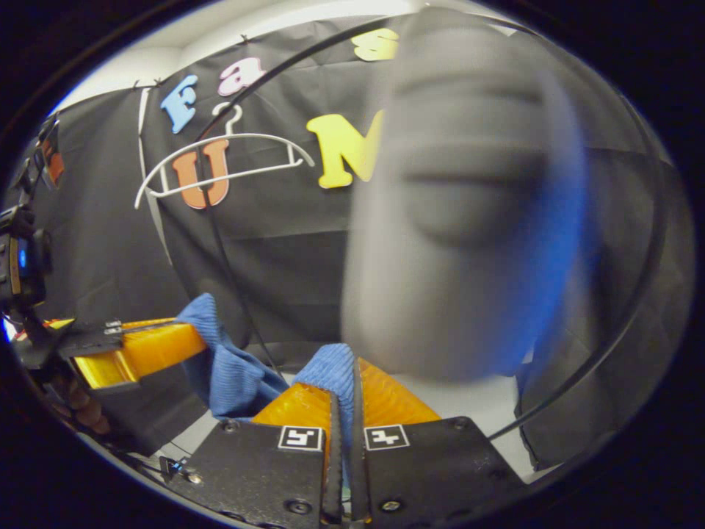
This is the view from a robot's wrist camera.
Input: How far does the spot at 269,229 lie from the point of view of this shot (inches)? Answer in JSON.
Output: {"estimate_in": 30.9}
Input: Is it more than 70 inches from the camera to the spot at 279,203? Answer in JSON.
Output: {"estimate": false}
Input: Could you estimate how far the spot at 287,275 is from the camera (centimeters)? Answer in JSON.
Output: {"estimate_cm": 90.4}
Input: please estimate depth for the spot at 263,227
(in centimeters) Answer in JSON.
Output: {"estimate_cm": 77.3}
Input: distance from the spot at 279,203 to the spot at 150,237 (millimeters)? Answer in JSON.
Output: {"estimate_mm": 538}
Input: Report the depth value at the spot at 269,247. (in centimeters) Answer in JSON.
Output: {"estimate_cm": 82.3}
